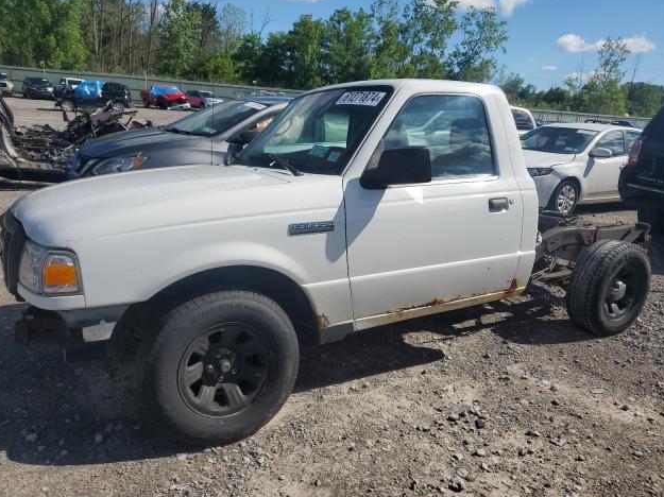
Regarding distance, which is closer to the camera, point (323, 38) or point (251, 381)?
point (251, 381)

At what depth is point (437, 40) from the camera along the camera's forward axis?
55.6 metres

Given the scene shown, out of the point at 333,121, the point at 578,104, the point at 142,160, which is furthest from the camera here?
the point at 578,104

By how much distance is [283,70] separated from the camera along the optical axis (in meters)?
63.2

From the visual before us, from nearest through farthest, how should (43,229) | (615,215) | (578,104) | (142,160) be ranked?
(43,229) → (142,160) → (615,215) → (578,104)

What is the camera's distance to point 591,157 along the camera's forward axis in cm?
1026

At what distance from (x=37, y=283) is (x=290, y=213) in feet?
4.16

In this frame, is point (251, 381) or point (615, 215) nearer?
point (251, 381)

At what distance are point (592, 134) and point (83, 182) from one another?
31.5 feet

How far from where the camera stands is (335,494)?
9.30ft

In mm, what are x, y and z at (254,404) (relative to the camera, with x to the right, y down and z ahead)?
(-421, 845, 3188)

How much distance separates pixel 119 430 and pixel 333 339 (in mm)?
1299

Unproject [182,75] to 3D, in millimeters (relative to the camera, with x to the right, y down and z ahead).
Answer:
(-16659, -19194, 65432)

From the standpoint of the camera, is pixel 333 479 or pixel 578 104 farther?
pixel 578 104

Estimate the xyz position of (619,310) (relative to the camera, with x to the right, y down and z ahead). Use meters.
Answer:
(2.41, 0.52, 4.93)

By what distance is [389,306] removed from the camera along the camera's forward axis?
361 cm

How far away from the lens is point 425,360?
432 cm

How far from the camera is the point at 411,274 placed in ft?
11.8

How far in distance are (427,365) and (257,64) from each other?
65.1 meters

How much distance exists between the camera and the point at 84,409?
136 inches

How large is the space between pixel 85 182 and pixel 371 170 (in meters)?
1.70

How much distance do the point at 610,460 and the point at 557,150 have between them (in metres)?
8.37

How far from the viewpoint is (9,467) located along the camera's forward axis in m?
2.92
